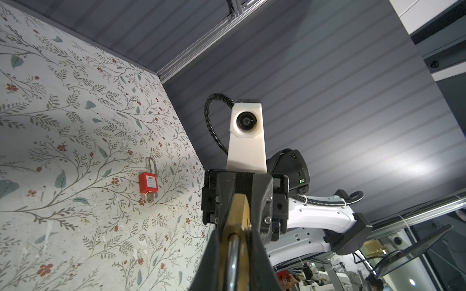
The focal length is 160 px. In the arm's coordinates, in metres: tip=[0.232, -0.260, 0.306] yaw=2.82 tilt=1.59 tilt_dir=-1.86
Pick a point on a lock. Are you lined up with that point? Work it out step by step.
Lock: at (148, 178)
Going straight down, the gripper lands: below the picture
Offset right in the picture ≈ 0.014 m
Offset up in the picture ≈ 0.285 m
Picture right, in the arm's axes = (cos(yaw), sin(yaw)) = (cos(2.82), sin(2.82)) = (-0.949, 0.316)
Picture up, in the arm's axes = (-sin(yaw), cos(yaw)) = (-0.316, -0.949)
Move = offset right * picture right + offset up * picture up = 0.014 * (-0.949, 0.316) + 0.285 * (-0.316, -0.949) = (-0.103, -0.266) m
New position = tip + move = (0.232, -0.260) + (-0.103, -0.266) = (0.129, -0.526) m
Length of the move = sqrt((-0.103)^2 + (-0.266)^2) = 0.285 m
Lined up (within 0.02 m)? 0.285 >= 0.02, so no
